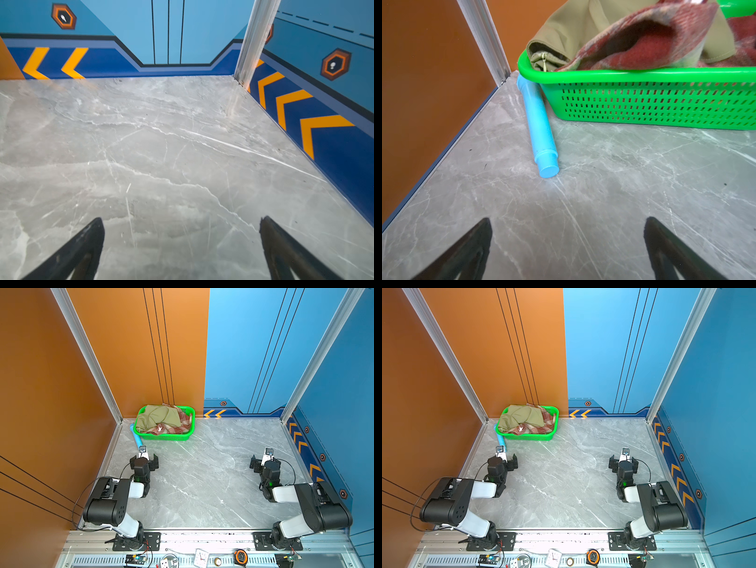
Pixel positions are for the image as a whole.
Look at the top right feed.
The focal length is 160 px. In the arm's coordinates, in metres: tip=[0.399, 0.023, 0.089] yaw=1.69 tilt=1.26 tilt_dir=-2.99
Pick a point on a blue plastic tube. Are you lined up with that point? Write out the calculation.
Blue plastic tube: at (539, 120)
Going straight down, the gripper lands at: (576, 257)
Gap right in the picture ≈ -0.046 m
Gap up in the picture ≈ 0.149 m
Picture right, in the arm's axes = (cos(yaw), sin(yaw)) = (cos(1.69), sin(1.69)) = (-0.119, 0.993)
Picture up, in the arm's axes = (-sin(yaw), cos(yaw)) = (-0.993, -0.119)
Move = gap right · picture right + gap up · picture up = -0.046 · (-0.119, 0.993) + 0.149 · (-0.993, -0.119) = (-0.142, -0.063) m
Goal = tip + move = (0.399, 0.023) + (-0.142, -0.063) = (0.257, -0.040) m
Distance to move = √((-0.142)² + (-0.063)²) = 0.155 m
Lined up (within 0.02 m)? 0.155 ≥ 0.02, so no
